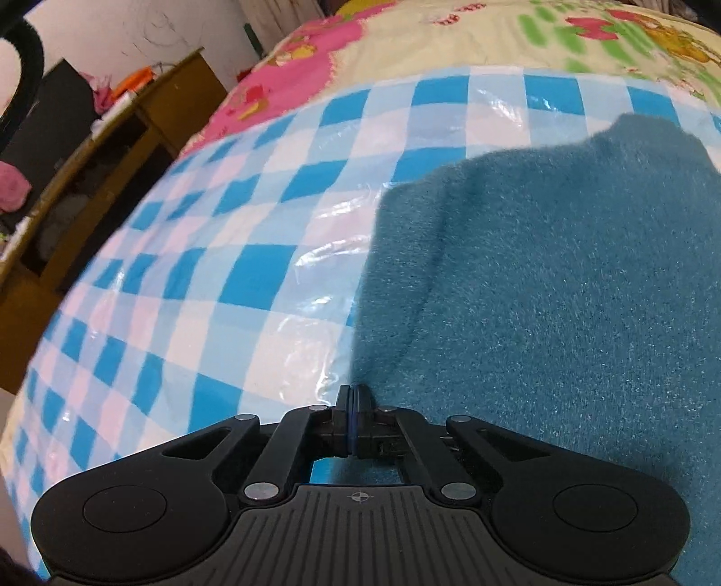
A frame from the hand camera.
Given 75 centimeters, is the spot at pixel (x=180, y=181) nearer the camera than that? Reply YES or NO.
YES
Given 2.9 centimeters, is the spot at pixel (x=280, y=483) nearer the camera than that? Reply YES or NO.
NO
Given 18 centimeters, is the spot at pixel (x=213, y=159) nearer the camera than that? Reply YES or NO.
NO
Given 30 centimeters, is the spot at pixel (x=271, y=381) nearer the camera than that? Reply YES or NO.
YES
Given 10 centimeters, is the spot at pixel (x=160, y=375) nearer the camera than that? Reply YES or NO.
NO
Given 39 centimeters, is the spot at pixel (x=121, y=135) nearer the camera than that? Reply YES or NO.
NO
